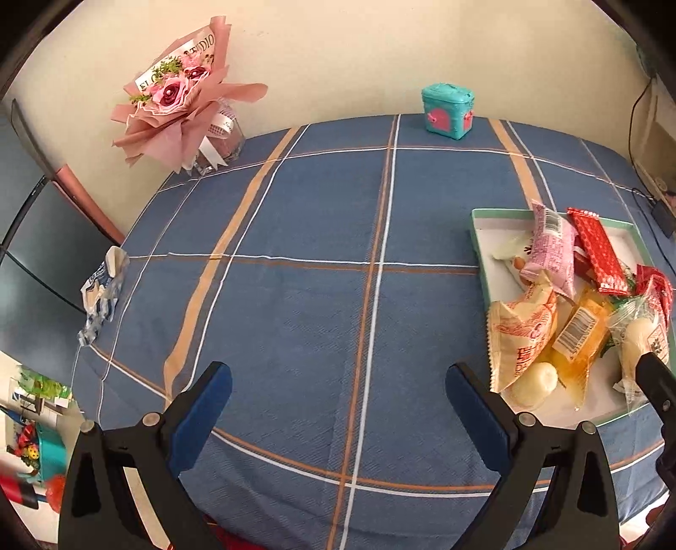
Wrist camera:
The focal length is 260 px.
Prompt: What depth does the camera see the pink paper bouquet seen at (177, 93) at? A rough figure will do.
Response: 28 cm

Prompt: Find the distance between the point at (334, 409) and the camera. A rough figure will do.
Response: 21 cm

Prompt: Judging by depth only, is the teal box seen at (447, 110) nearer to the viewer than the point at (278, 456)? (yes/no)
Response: no

